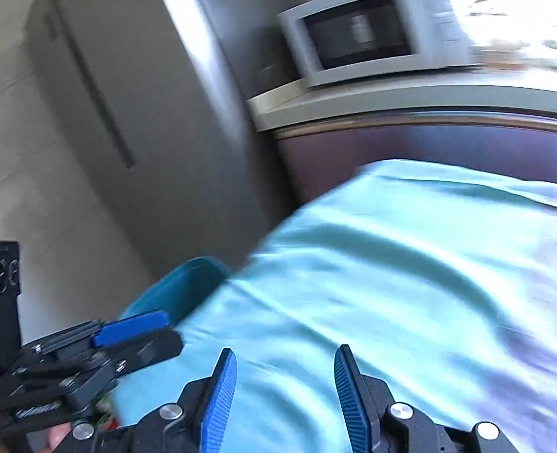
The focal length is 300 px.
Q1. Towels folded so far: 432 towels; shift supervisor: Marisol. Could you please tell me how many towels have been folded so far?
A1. So far, 432 towels have been folded.

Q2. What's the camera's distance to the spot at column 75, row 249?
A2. From the lens, the spot at column 75, row 249 is about 116.4 centimeters away.

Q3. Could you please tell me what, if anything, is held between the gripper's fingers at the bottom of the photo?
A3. The gripper's fingers are apart and nothing is held between them.

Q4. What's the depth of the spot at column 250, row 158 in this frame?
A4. The distance from the camera to the spot at column 250, row 158 is 70.5 centimeters.

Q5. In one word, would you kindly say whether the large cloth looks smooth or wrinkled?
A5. Wrinkled

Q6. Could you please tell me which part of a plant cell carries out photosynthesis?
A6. The chloroplast

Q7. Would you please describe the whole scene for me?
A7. The photo is a slightly blurry, tilted view of what looks like a kitchen area. A large light teal cloth with purplish patches fills much of the view, with a tall grey appliance behind it on the left and a microwave on a counter at the top. Black gripper parts with blue pads show along the bottom and left edges.

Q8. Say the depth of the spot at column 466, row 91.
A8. The spot at column 466, row 91 appears at a camera distance of 41.5 centimeters.

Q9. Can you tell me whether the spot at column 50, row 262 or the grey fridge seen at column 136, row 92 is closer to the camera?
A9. Of the spot at column 50, row 262 and the grey fridge seen at column 136, row 92, nearest the camera position is the grey fridge seen at column 136, row 92.

